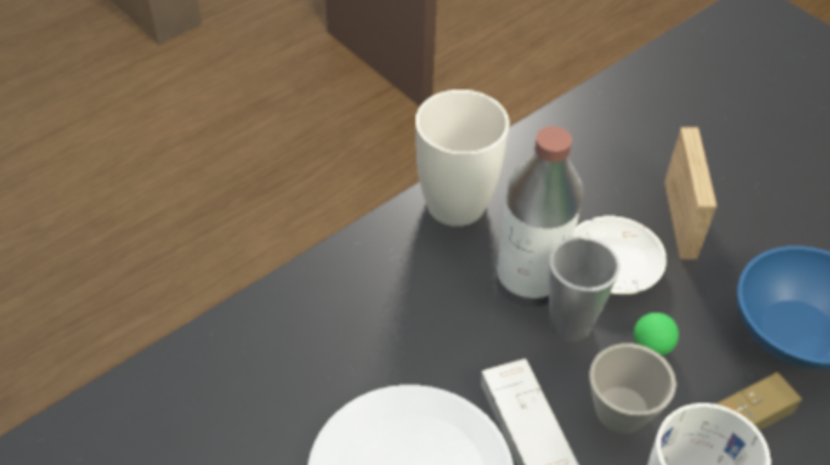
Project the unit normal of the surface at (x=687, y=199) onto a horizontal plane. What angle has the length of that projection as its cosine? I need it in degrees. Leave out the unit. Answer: 1
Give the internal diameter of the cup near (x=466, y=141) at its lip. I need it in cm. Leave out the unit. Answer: 8.5
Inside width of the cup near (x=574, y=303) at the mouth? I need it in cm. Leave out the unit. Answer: 5.6
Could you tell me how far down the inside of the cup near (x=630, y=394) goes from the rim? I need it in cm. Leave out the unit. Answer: 4.8
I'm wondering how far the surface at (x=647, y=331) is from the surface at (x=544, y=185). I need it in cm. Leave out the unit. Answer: 17.3
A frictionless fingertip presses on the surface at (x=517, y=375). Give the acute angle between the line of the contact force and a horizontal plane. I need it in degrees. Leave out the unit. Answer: 90
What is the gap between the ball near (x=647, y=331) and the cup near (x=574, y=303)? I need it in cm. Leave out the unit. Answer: 3.5
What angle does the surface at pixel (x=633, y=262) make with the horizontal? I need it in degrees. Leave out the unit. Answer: 0
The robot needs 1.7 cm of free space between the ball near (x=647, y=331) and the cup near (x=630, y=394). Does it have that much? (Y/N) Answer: Y
